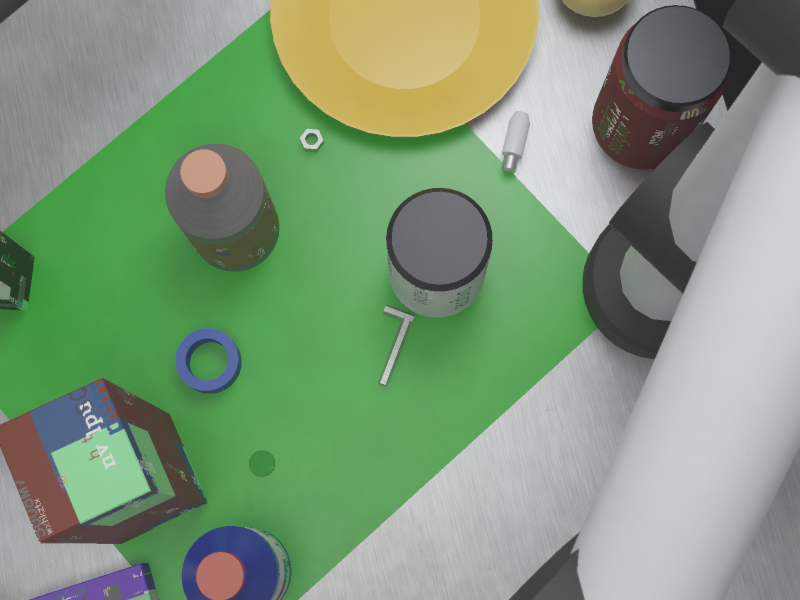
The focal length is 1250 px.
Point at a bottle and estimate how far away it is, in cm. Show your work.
Pixel: (222, 206)
Edge pixels: (184, 233), (263, 181)
Size in pixels = √((263 − 184)² + (233 − 181)²) = 95 px
True size ≈ 6.6 cm
Distance from the camera = focal length × true size / size in pixels = 1250 × 6.6 / 95 = 86.8 cm
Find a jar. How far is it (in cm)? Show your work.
Pixel: (661, 85)
Edge pixels: (614, 56), (706, 117)
Size in pixels = √((706 − 614)² + (117 − 56)²) = 110 px
True size ≈ 7.7 cm
Distance from the camera = focal length × true size / size in pixels = 1250 × 7.7 / 110 = 87.5 cm
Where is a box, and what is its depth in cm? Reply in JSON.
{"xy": [99, 466], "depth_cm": 73.6}
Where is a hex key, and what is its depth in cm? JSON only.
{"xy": [397, 342], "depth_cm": 95.4}
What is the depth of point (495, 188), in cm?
98.4
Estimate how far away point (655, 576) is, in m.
0.513
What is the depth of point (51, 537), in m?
0.729
